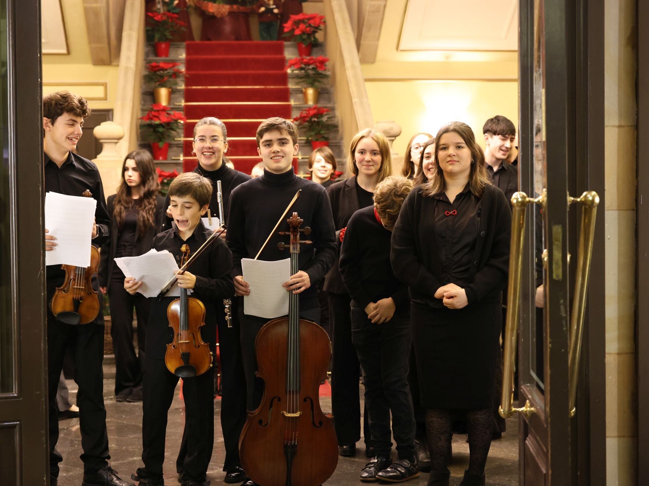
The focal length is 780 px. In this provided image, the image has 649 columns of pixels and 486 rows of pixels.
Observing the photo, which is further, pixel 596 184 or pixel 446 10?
pixel 446 10

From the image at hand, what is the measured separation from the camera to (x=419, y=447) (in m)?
3.58

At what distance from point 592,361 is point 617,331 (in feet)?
0.38

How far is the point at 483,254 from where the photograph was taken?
2960mm

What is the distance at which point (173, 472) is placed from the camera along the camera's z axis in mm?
3413

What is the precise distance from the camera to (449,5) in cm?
869

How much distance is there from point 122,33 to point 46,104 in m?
5.48

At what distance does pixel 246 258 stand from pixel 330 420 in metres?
0.72

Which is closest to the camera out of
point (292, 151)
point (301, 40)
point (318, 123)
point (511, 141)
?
point (292, 151)

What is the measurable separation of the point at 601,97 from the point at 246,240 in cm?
163

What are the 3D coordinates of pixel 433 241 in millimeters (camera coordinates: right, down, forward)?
(414, -6, 2984)

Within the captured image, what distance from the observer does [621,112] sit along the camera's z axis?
2120mm

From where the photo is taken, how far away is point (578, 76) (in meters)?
2.10

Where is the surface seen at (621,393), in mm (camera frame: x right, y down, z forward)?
(814, 415, 2166)

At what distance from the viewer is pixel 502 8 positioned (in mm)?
8715

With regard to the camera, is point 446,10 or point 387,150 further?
point 446,10

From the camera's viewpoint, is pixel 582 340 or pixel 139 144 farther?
pixel 139 144

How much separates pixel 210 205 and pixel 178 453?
1.14 metres

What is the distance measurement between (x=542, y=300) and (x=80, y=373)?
182 cm

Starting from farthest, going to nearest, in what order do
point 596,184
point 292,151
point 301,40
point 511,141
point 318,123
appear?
point 301,40, point 318,123, point 511,141, point 292,151, point 596,184

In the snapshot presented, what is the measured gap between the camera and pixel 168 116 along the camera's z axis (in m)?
7.28

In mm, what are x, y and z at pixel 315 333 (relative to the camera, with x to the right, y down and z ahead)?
(-34, 337, 2910)

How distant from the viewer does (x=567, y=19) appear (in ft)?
6.91
